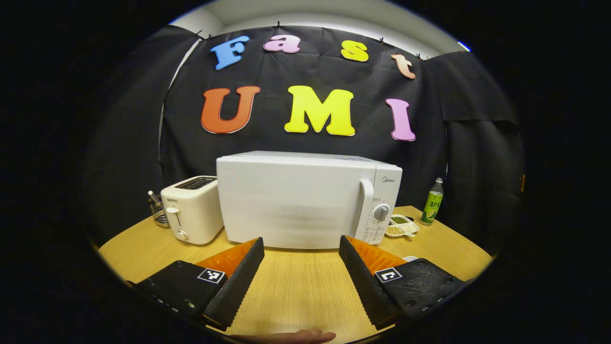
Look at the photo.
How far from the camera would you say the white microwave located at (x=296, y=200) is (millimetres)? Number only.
289
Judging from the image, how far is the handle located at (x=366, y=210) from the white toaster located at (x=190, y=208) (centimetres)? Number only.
36.5
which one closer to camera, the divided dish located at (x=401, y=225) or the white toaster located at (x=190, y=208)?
white toaster
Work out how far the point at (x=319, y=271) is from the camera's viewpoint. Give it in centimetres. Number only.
25.3
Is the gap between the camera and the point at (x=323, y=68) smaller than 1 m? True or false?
true
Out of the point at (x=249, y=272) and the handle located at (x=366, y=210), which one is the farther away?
handle located at (x=366, y=210)
